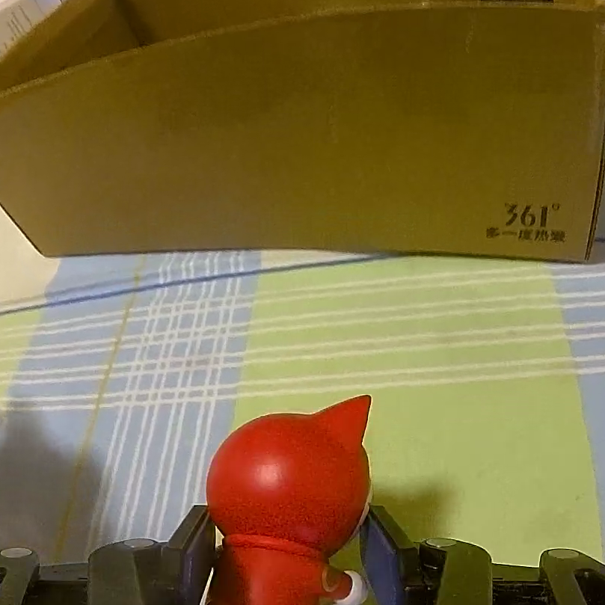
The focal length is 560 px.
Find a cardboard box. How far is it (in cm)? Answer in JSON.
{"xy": [357, 78], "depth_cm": 18.1}
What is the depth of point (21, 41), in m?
0.282
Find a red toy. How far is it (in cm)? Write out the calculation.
Position in the image: (287, 480)
Edge pixels: (219, 528), (355, 529)
Span in pixels = √((355 - 219)² + (529 - 528)²) = 136 px
Physical span ≈ 3.1 cm
Depth = focal length · physical span / span in pixels = 560 · 3.1 / 136 = 12.8 cm
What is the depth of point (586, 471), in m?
0.184
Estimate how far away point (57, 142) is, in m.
0.243
